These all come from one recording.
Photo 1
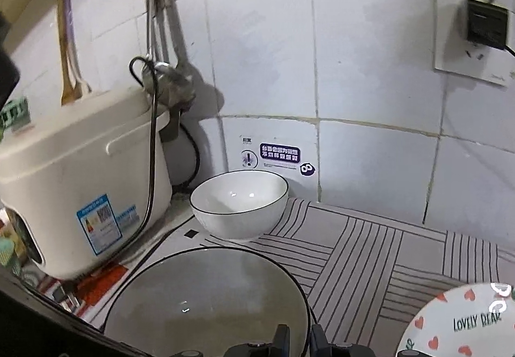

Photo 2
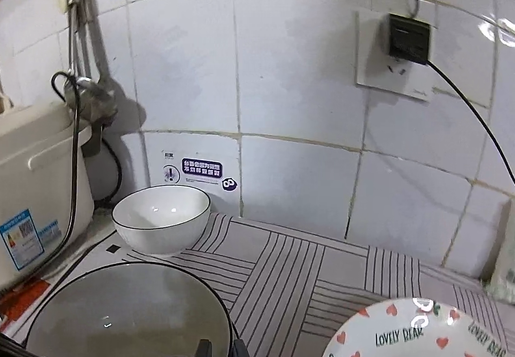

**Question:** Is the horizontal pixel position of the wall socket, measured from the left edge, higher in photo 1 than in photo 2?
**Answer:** Yes.

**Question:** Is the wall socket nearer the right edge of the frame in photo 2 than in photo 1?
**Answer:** No.

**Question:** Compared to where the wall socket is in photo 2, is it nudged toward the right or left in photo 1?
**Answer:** Right.

